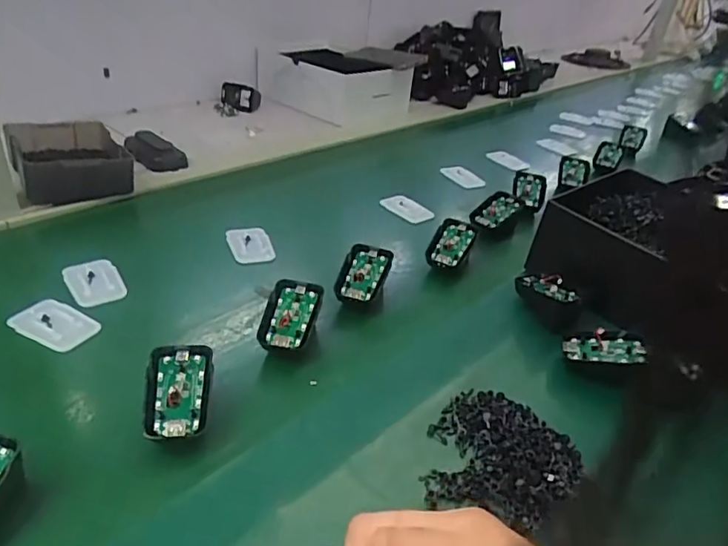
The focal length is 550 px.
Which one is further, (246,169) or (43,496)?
(246,169)

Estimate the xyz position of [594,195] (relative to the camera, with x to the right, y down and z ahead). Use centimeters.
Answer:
(26.1, -8.8, 62.7)

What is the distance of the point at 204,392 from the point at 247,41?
0.754m

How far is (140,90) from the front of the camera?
1229mm

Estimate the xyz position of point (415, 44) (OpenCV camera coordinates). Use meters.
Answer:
(0.115, -0.505, 1.229)

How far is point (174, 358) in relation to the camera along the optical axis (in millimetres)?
402

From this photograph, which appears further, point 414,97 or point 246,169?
point 414,97

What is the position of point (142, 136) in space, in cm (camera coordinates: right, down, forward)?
(-30.2, -18.6, 75.4)

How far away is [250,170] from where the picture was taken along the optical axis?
0.773 metres

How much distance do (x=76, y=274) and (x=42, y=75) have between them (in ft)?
3.301

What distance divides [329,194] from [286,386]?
1.559ft

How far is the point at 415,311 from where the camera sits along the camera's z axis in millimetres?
551

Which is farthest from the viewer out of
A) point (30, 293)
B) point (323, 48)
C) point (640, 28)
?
point (640, 28)

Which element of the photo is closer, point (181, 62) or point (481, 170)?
point (481, 170)

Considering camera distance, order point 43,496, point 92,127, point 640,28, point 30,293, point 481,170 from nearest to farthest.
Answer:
point 43,496
point 30,293
point 92,127
point 481,170
point 640,28

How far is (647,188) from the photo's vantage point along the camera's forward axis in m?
0.646

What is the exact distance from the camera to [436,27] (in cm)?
140.2

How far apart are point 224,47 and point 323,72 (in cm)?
21.8

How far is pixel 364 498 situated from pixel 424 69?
3.177 ft

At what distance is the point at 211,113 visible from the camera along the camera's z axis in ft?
3.095

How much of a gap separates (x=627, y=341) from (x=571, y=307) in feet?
0.199

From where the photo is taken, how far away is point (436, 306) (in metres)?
0.560

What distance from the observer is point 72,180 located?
0.614 meters
